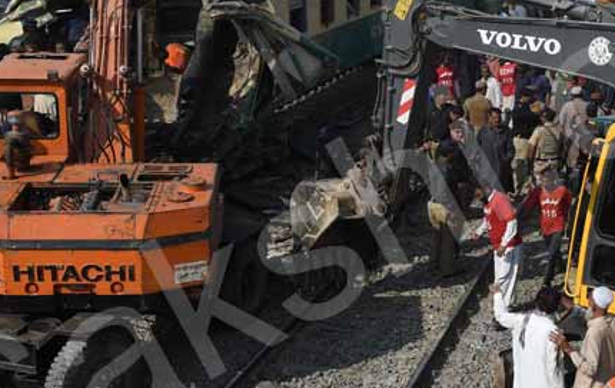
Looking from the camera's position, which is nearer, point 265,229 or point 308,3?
point 265,229

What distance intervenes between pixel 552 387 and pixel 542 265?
466cm

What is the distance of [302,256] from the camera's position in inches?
420

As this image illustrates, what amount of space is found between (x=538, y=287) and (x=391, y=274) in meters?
1.67

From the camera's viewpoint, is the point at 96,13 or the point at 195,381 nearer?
the point at 195,381

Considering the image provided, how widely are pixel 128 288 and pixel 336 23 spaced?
31.0 feet

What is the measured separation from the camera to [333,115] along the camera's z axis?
1674cm

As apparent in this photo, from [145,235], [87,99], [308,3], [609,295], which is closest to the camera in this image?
[609,295]

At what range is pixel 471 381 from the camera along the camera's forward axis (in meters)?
9.01

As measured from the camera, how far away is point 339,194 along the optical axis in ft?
34.7

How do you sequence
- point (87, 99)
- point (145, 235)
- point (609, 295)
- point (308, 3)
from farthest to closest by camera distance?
point (308, 3)
point (87, 99)
point (145, 235)
point (609, 295)

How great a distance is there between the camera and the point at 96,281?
8.35 m

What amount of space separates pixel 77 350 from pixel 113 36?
155 inches

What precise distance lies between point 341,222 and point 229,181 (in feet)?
9.38

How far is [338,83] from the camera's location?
55.2ft

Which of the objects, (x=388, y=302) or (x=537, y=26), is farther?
(x=388, y=302)

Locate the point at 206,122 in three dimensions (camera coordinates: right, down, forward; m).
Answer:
(-1.25, -0.89, 13.59)

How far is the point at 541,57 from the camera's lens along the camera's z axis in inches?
364

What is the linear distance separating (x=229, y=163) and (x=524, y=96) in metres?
4.90

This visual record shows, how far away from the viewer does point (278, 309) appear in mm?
10857

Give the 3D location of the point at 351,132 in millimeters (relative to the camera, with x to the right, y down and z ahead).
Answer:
(700, -977, 17012)

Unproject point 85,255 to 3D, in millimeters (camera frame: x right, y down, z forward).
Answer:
(-1667, 466, 8306)

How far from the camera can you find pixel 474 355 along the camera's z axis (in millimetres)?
9537
